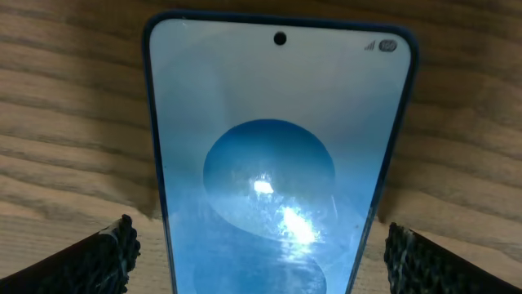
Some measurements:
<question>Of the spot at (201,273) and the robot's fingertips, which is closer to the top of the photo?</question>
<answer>The robot's fingertips.</answer>
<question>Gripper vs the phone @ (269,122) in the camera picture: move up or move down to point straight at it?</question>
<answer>Up.</answer>
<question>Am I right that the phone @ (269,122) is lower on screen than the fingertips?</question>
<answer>No.</answer>
